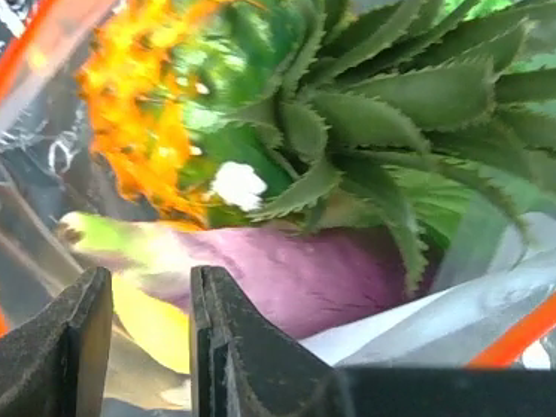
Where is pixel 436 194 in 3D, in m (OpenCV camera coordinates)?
(0.040, -0.004, 0.177)

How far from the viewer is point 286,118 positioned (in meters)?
0.17

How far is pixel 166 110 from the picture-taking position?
0.580ft

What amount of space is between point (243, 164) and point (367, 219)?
3.7 cm

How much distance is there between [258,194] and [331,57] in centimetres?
4.2

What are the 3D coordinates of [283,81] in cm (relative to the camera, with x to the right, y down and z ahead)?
(0.1, -3.4, 17.2)

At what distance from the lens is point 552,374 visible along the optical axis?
0.04m

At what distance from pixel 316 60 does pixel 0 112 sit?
0.297 ft

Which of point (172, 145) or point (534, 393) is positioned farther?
point (172, 145)

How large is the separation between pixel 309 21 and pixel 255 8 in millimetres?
15

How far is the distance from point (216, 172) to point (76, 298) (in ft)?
0.22

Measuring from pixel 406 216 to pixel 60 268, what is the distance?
0.10 metres

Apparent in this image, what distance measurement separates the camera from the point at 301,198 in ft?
0.56

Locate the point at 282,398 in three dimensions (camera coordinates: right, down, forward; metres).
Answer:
(0.000, 0.021, 0.073)

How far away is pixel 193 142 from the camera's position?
176 millimetres

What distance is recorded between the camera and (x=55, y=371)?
8.6 centimetres

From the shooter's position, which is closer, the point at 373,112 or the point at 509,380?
the point at 509,380

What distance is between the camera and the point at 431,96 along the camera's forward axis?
0.17 metres

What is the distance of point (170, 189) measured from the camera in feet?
0.59

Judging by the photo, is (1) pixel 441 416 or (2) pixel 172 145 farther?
(2) pixel 172 145

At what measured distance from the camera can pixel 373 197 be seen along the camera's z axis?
0.572 feet
